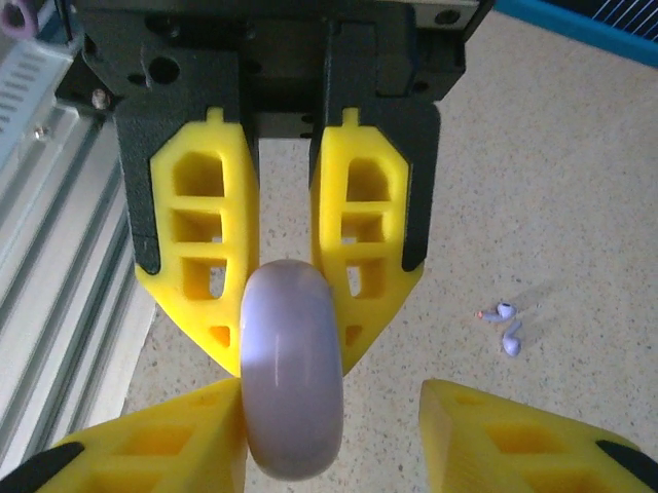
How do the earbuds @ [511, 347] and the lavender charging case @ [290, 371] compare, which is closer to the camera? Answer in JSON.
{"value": "lavender charging case"}
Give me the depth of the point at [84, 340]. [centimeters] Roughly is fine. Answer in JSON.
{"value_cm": 26}
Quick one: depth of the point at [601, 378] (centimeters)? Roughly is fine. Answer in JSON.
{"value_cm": 35}
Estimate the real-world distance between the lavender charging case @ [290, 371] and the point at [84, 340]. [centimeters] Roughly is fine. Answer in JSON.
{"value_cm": 24}
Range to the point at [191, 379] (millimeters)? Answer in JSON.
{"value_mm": 267}
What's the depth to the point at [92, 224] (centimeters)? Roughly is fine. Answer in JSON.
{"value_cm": 29}
